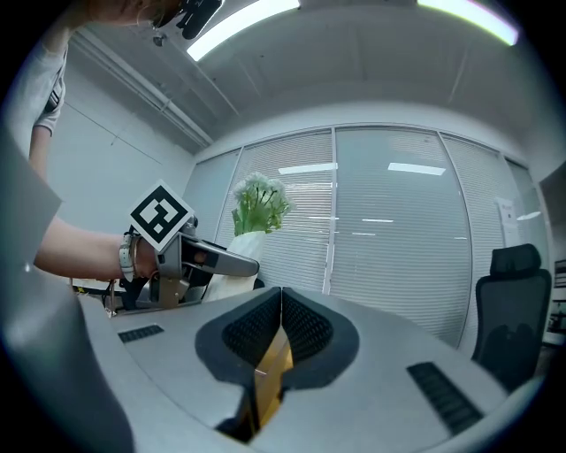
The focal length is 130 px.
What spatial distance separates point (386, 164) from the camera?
83.7 centimetres

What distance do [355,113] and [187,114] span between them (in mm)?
2616

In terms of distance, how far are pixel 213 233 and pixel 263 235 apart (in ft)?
4.15

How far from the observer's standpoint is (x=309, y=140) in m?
1.18

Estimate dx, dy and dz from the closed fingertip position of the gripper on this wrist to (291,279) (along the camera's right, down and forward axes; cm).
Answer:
(5.6, 33.2, 78.1)

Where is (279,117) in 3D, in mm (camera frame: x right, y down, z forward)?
(-69, -1380, 1458)

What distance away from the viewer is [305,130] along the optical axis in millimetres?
1198

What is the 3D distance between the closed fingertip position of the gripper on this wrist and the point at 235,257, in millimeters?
87

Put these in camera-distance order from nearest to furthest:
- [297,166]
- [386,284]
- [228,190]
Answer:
1. [386,284]
2. [297,166]
3. [228,190]

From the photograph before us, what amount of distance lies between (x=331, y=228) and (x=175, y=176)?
2.41m

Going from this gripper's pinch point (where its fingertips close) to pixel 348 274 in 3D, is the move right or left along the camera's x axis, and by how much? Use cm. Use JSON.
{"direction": "right", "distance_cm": 41.3}

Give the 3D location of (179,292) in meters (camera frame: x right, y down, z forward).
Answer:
(-0.141, 0.092, 0.139)

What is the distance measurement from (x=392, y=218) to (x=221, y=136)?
2.52 metres

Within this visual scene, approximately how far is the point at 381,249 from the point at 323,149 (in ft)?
3.13

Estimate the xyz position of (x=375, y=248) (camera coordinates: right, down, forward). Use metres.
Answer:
(0.576, 0.154, 0.743)

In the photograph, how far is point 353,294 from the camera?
2.362 feet

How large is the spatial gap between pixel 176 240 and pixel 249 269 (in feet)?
0.33

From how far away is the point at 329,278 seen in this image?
795mm

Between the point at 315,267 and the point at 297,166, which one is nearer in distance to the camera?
the point at 315,267

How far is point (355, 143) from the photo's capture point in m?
0.98

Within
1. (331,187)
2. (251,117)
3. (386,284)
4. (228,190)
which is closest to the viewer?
(386,284)

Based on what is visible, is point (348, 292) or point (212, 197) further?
point (212, 197)

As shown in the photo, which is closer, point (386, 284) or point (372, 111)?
point (386, 284)

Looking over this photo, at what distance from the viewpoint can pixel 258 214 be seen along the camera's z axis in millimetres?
227

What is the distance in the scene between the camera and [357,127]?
1011mm

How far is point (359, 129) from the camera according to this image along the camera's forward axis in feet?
3.29

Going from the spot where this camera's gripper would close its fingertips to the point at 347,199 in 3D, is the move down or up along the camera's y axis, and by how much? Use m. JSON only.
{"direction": "up", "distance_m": 0.227}
